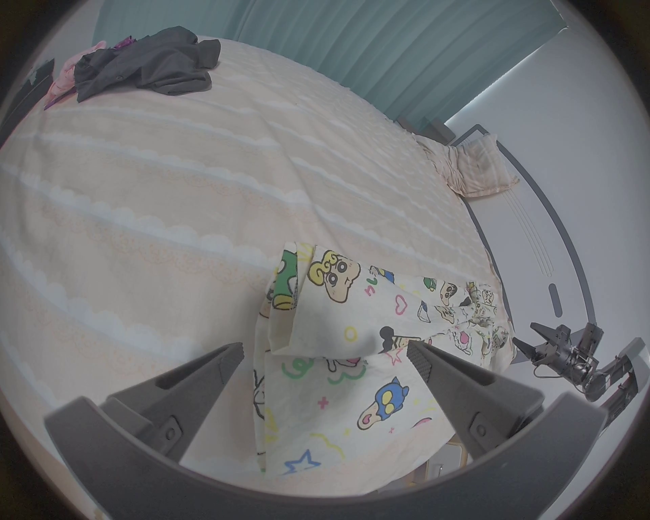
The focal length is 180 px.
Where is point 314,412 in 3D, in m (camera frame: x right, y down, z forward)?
(-0.006, 0.097, 0.089)

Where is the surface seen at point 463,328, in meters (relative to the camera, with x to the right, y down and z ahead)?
(0.225, 0.111, 0.226)

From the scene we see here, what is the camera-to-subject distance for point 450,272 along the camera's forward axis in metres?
0.329

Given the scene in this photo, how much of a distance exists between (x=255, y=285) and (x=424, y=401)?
0.206m

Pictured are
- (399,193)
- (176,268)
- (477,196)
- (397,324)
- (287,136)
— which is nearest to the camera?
(176,268)

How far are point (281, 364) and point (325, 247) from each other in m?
0.110

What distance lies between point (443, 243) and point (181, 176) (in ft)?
1.594

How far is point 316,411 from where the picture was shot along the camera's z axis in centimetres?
9.0

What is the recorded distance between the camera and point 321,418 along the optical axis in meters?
0.090

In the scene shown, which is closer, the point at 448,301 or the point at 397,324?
the point at 397,324

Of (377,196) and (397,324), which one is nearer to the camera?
(397,324)

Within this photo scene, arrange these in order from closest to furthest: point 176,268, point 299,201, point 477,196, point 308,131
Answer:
point 176,268
point 299,201
point 308,131
point 477,196

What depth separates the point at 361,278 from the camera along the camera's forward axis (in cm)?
14.5

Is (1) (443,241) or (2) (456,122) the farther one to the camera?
(2) (456,122)

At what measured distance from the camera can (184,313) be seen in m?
0.093

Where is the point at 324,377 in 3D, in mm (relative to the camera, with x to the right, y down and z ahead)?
(0, 78, 103)

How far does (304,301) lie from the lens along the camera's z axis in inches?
4.21

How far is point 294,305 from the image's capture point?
0.112m

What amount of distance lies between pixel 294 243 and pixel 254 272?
39mm

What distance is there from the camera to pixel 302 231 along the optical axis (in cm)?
16.7

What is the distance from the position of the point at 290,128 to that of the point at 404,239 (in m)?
0.256

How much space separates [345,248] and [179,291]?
0.507 feet

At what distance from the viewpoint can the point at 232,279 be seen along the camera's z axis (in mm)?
119
